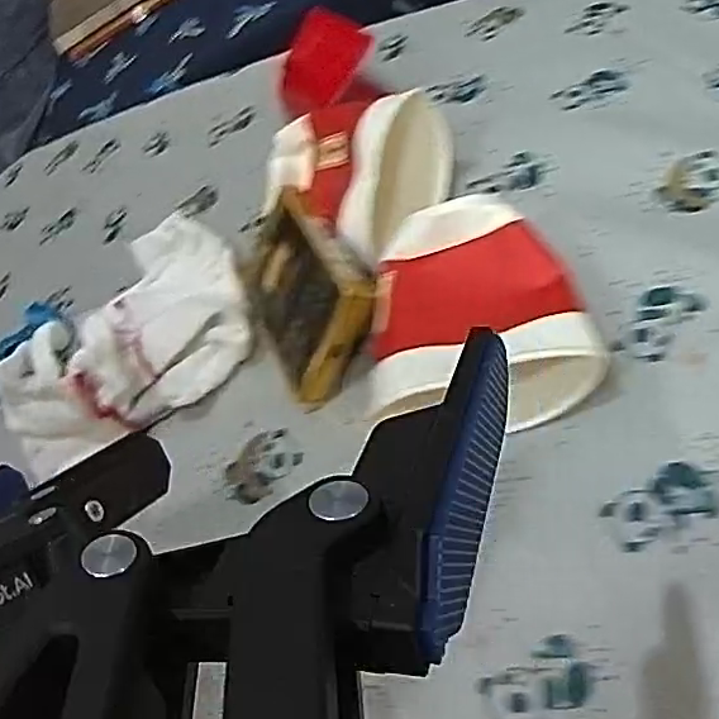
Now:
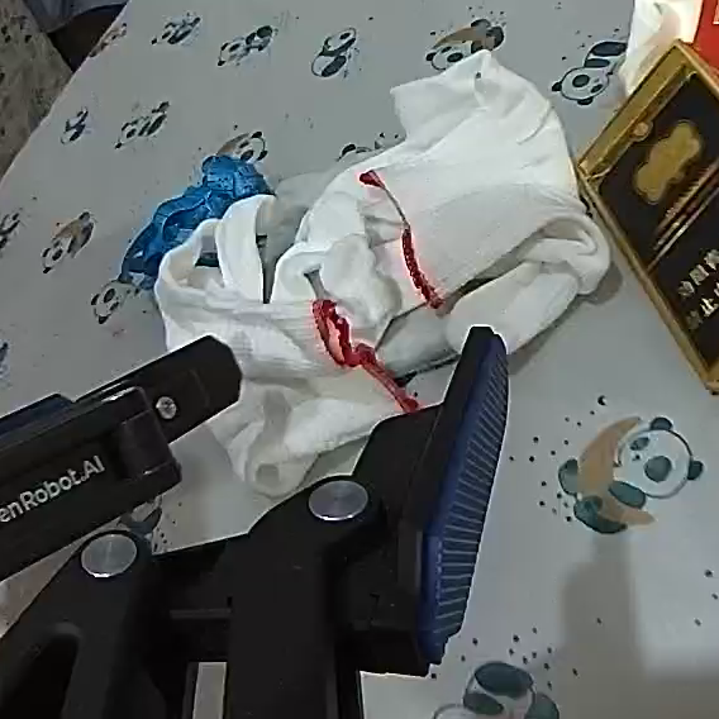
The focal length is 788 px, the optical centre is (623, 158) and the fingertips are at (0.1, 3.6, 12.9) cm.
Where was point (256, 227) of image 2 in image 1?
[53, 342]
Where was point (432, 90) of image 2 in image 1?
[152, 241]
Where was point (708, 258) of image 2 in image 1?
[293, 323]
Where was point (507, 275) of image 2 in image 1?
[195, 353]
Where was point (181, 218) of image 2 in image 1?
[13, 348]
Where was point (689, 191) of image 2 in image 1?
[285, 282]
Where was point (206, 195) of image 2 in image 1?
[28, 331]
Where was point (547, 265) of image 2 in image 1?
[219, 343]
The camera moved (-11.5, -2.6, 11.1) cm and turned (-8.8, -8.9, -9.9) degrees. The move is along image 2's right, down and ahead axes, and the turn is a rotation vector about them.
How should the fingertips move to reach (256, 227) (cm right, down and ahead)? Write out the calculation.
Match in image 1: (53, 342)
Lens distortion: too large to triangulate
Depth by eye ≈ 22.5 cm
Right of the camera ≈ -11.4 cm
Down from the camera ≈ 2.1 cm
From the fingertips = (right, down, depth) - fingertips = (-11.4, 2.1, 22.5) - (0.1, 3.6, 12.9) = (-11.5, -1.5, 9.6) cm
Between the fingers? no
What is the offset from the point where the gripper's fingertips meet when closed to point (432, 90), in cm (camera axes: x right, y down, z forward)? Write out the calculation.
Match in image 1: (152, 241)
Lens distortion: too large to triangulate
Depth by eye ≈ 25.8 cm
Right of the camera ≈ -6.4 cm
Down from the camera ≈ -2.3 cm
From the fingertips = (right, down, depth) - fingertips = (-6.4, -2.3, 25.8) - (0.1, 3.6, 12.9) = (-6.5, -5.9, 12.9) cm
Between the fingers? no
